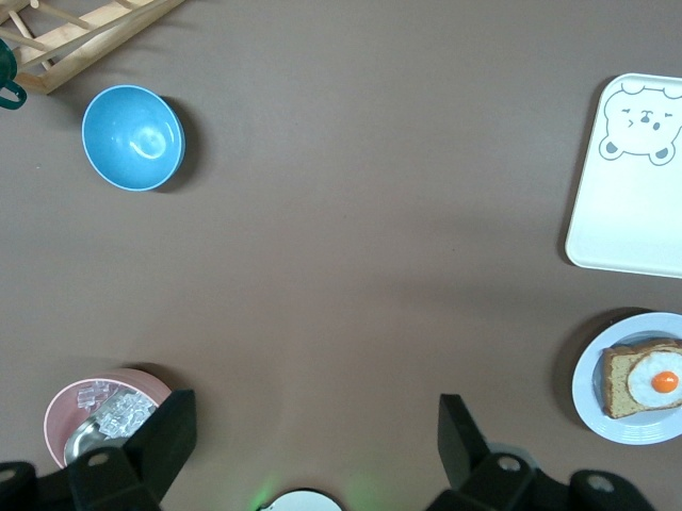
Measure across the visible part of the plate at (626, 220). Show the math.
True size ≈ 27.2 cm
Edges: (623, 75), (623, 270)
Size in the image = 270 - 75 = 195 px
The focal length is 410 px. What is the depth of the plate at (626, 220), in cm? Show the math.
Depth = focal length · true size / size in the image = 410 · 27.2 / 195 = 57.2 cm
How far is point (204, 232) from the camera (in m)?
0.621
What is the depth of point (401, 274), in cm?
62.5
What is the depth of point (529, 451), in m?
0.687
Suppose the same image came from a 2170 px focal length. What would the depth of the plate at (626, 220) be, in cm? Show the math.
Depth = focal length · true size / size in the image = 2170 · 27.2 / 195 = 302.7 cm
